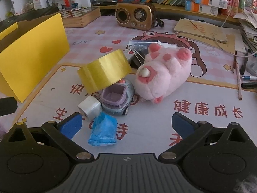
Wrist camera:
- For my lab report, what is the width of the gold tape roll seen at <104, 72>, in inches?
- ~1.7 in
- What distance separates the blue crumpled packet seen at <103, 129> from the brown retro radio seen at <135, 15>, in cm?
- ~36.2 cm
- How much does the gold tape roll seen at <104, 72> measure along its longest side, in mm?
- ~80 mm
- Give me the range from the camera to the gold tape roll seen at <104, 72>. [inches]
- ~8.0 in
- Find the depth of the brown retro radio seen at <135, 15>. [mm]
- ~418 mm
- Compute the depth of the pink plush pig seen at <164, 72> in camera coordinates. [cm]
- ~20.1 cm
